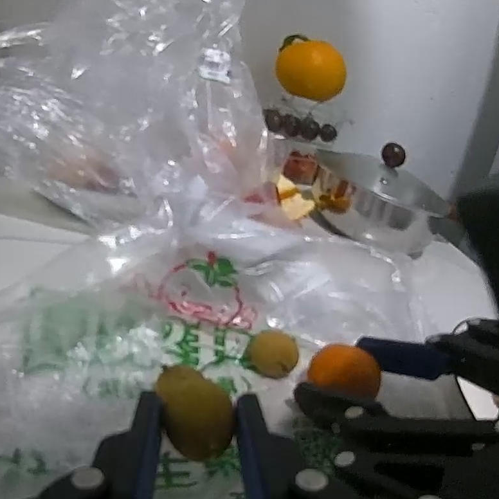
Horizontal direction for moving the small yellow-brown fruit @ (271,352) to the printed plastic bag @ (121,108)? (left/right)
left

Taking the small yellow-brown fruit @ (271,352) as the fixed target, in which direction, right or left, must the orange @ (346,369) travel within the frame?
left

From what you can see, is the small yellow-brown fruit @ (271,352) narrow enough to fit between fingers opened to 6 cm? Yes or no?
Yes.

